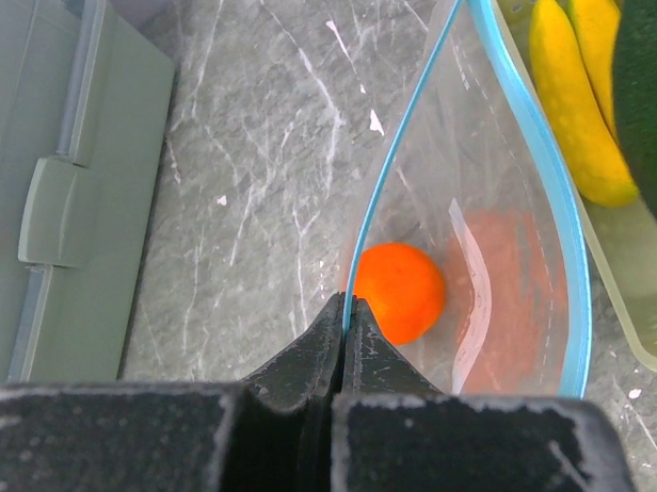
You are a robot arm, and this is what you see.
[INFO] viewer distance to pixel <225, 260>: 47.2 centimeters
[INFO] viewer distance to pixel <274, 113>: 47.1 centimeters
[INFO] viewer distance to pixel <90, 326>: 46.4 centimeters
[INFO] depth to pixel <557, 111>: 31.1 centimeters
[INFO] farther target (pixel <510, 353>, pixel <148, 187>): pixel <148, 187>
